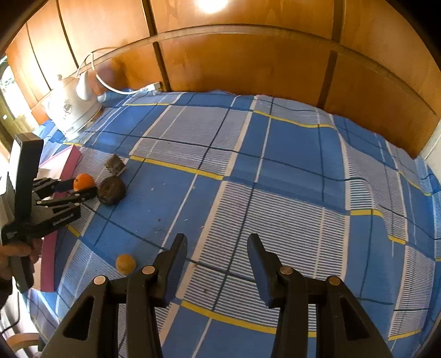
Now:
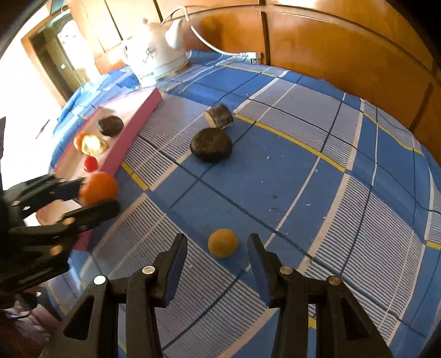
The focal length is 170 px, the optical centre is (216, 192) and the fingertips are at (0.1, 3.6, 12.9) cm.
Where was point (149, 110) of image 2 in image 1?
[72, 167]
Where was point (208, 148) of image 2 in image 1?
[107, 196]
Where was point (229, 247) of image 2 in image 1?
[130, 267]
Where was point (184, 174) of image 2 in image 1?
[99, 218]
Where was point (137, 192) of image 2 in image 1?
[74, 239]
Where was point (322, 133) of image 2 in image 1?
[202, 150]
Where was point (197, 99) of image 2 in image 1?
[104, 148]
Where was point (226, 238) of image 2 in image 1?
[127, 260]
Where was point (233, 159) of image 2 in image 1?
[128, 197]
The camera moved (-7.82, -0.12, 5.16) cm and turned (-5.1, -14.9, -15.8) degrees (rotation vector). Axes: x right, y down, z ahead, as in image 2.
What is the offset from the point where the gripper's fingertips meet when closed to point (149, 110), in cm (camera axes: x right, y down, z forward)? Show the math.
In image 1: (72, 167)
Lens distortion: too large to triangulate
Depth: about 25.3 cm
Right of the camera: about -11.7 cm
Down from the camera: about -14.2 cm
Offset = (right, down, depth) - fingertips = (-11.7, -14.2, 25.3) - (0.1, 3.6, 12.9) = (-11.8, -17.8, 12.4) cm
Would the fingertips close on that exact spot? no
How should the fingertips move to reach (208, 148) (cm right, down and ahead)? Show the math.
In image 1: (107, 196)
Lens distortion: too large to triangulate
Depth: about 17.3 cm
Right of the camera = (x - centre x) * depth / focal length = (208 - 216) * 17.3 / 170 = -0.8 cm
Down from the camera = (y - centre y) * depth / focal length = (148 - 192) * 17.3 / 170 = -4.5 cm
Offset = (right, down, depth) - fingertips = (-0.8, -4.5, 17.3) - (0.1, 3.6, 12.9) = (-0.9, -8.1, 4.4) cm
Would the fingertips close on that exact spot? no
